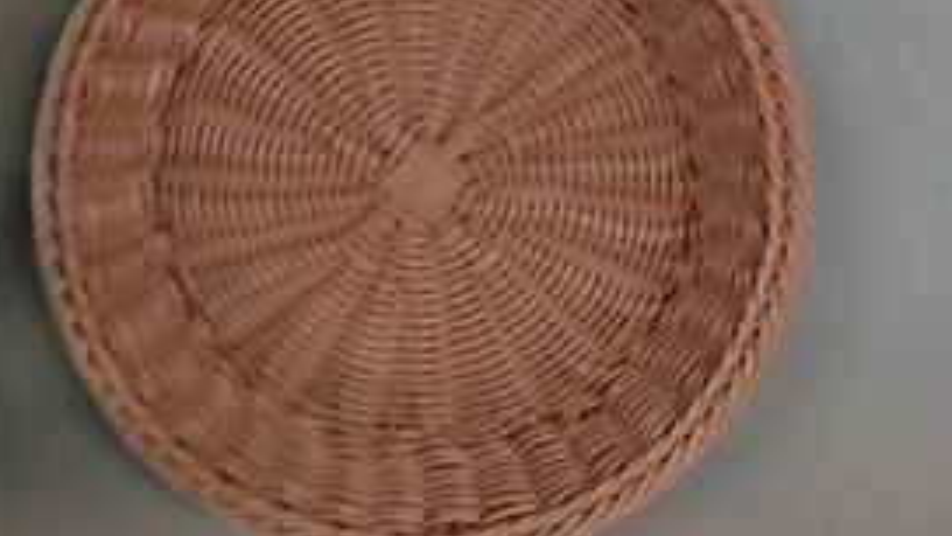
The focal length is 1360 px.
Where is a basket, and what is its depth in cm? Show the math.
Pixel: (421, 169)
Opposite edges: (36, 130), (798, 239)
Size in the image = sqrt((798 - 36)^2 + (239 - 130)^2) = 770 px
True size ≈ 28.9 cm
Depth = focal length * true size / size in the image = 1360 * 28.9 / 770 = 51.0 cm
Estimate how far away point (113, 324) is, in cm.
52.0
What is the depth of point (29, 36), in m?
0.557
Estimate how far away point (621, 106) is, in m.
0.547
